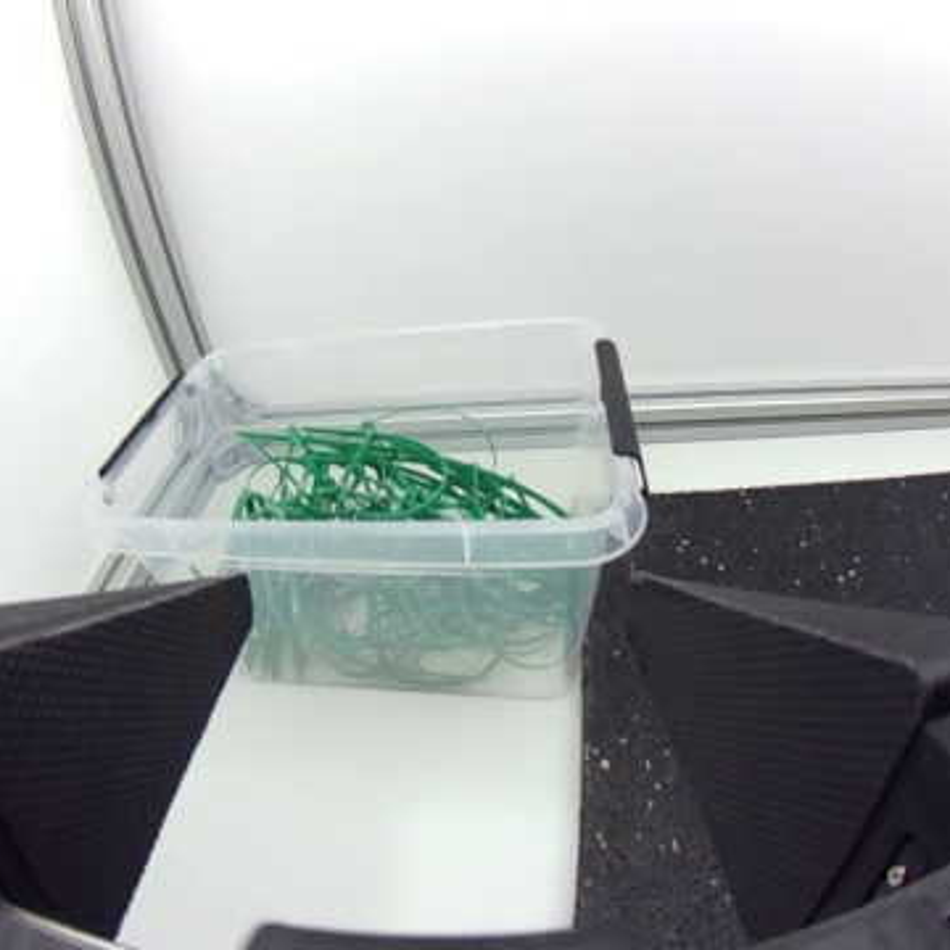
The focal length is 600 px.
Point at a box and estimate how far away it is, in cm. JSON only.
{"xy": [405, 605], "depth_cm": 29.2}
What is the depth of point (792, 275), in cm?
46.1
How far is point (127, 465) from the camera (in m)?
0.320
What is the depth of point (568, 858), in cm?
25.3
